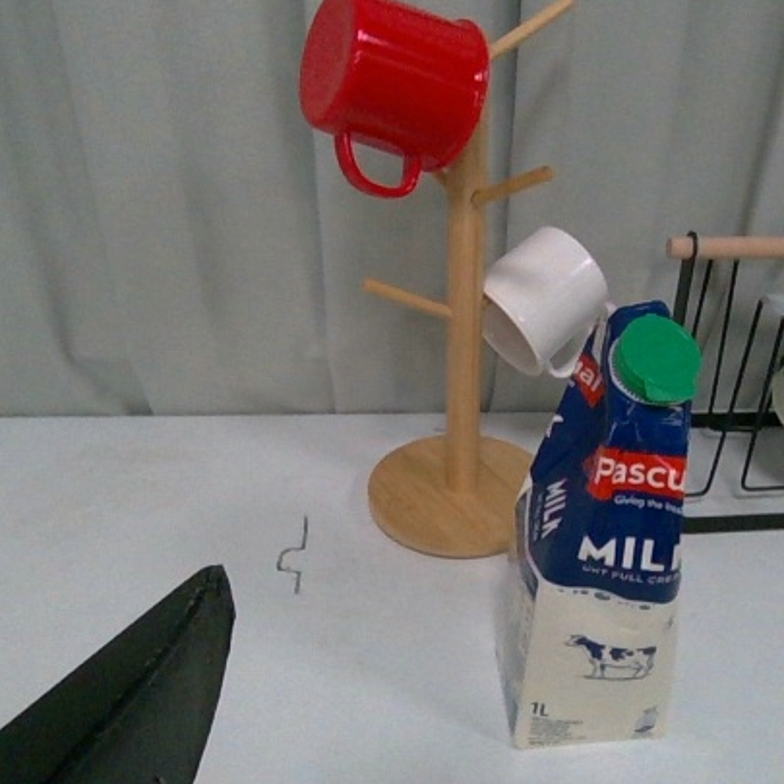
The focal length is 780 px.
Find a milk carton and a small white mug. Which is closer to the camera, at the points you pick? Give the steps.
Milk carton: pixel (603, 539), depth ≈ 28.9 cm
Small white mug: pixel (541, 302), depth ≈ 45.5 cm
Comparison: 28.9 < 45.5
Closer: milk carton
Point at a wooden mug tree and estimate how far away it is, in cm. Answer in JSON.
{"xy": [459, 324], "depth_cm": 45.4}
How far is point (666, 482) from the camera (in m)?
0.279
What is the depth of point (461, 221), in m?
0.420
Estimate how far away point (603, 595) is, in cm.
30.2
